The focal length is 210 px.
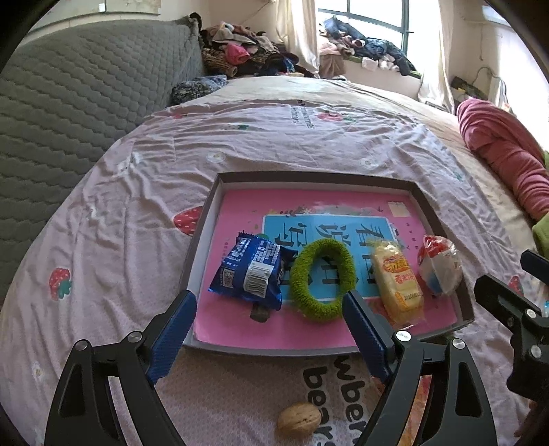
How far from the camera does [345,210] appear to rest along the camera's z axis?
269mm

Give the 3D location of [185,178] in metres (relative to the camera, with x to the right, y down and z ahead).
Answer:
(-0.142, -0.094, 0.322)

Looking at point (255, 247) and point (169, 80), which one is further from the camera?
point (169, 80)

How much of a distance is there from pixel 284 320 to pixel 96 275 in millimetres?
246

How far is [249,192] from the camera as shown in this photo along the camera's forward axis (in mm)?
293

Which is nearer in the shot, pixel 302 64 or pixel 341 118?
pixel 341 118

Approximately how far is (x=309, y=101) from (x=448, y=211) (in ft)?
1.727

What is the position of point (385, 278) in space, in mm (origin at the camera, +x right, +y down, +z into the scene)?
(109, 41, 179)

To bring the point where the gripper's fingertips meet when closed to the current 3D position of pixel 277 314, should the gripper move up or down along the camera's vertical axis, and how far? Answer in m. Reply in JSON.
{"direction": "down", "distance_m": 0.039}

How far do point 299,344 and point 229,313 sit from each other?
72 mm

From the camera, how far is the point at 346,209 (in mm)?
270

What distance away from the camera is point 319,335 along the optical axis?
0.173 metres

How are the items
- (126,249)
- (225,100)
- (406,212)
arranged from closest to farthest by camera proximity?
1. (126,249)
2. (406,212)
3. (225,100)

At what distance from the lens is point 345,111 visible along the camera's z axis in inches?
21.42

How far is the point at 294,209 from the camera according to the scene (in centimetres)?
27.2

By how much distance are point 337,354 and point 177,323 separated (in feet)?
0.381

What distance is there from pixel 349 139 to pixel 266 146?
0.586 ft

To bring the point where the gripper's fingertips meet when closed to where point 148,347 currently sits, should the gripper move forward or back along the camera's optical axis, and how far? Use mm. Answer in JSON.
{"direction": "back", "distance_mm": 67}

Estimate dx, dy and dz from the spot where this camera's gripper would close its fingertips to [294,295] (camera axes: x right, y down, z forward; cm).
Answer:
(2.1, 1.8, 5.0)

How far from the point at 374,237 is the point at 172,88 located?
110.1cm

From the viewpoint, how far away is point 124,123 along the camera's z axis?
21.71 inches

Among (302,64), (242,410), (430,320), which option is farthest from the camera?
(302,64)

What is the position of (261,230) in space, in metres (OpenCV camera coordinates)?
(-0.012, -0.006, 0.253)

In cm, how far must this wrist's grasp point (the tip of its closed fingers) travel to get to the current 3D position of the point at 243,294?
6.8

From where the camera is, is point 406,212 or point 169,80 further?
point 169,80

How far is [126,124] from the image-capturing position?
56.2 centimetres

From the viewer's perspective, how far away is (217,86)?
89.1 centimetres
